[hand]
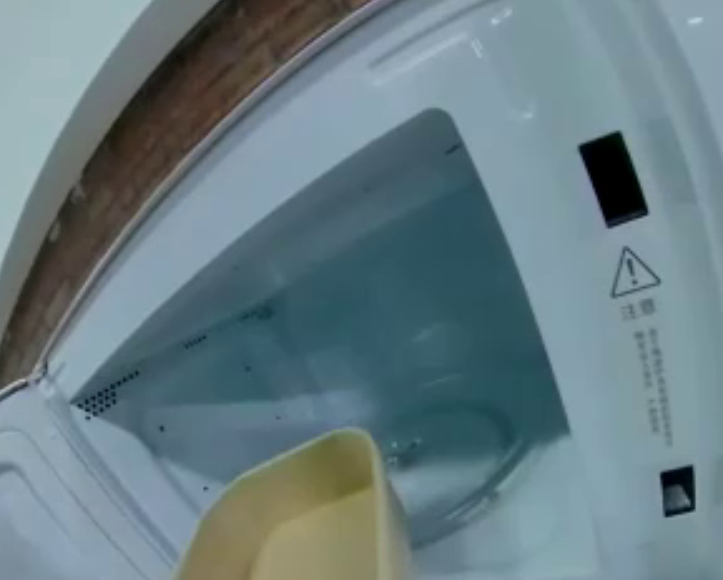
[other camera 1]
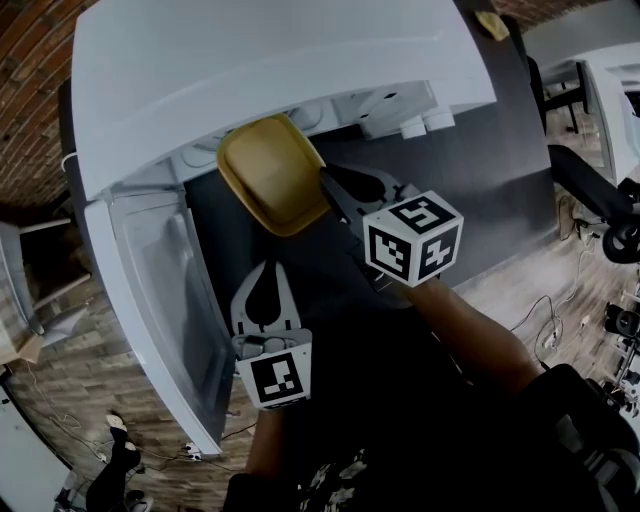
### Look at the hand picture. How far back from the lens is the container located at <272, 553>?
Somewhere near 15.7 centimetres.

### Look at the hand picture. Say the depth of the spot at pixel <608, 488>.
10.1 centimetres or so.

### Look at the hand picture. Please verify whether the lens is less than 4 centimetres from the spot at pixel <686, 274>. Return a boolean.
false

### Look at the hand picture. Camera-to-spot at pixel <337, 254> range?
Roughly 39.1 centimetres.

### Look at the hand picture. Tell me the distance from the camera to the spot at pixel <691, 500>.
That's 8.8 centimetres.

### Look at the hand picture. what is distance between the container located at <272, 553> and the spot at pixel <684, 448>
About 18.7 centimetres apart.

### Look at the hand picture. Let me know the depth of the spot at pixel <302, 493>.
Its depth is about 17.2 centimetres.

